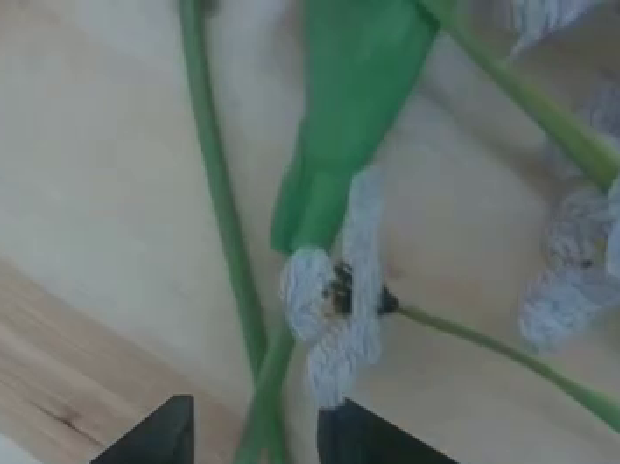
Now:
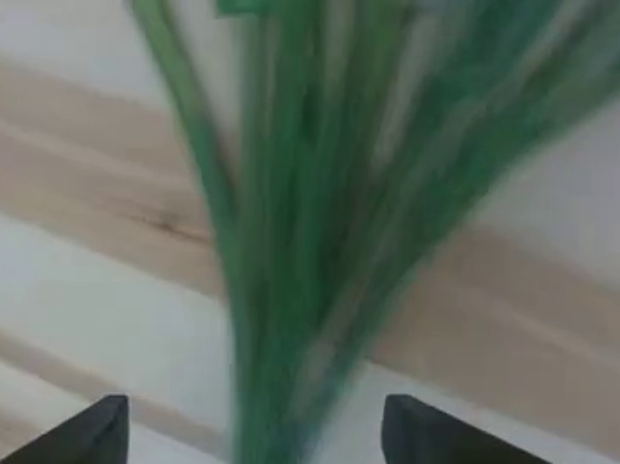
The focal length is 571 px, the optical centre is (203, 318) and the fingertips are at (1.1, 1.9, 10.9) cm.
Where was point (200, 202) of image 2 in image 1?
[105, 408]
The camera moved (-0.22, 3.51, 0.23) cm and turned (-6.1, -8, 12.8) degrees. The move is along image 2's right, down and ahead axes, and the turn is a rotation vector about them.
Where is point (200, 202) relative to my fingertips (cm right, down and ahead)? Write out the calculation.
Match in image 1: (105, 408)
Lens distortion: small
Without the rotation = (105, 408) rotated by (6.1, 8, -12.8) degrees = (201, 356)
Disparity in y = 356 - 202 = 154 px
Pixels from centre = 356 - 318 = 38 px
Depth = (focal length × move down - pixels from centre × move ahead) / disparity = (571 × 3.51 - 38 × 0.23) / 154 = (2004.21 - 8.74) / 154 = 1995.47 / 154 = 13.0 cm
Right of the camera = (x - centre x) × depth / focal length = (200 - 203) × 13.0 / 571 = -0.1 cm
Down from the camera = (y - centre y) × depth / focal length = (202 - 318) × 13.0 / 571 = -2.6 cm
From the fingertips = (right, down, depth) - fingertips = (-0.1, -2.6, 13.0) - (1.1, 1.9, 10.9) = (-1.2, -4.5, 2.1) cm
If I closed now, would that point be between the fingertips? no
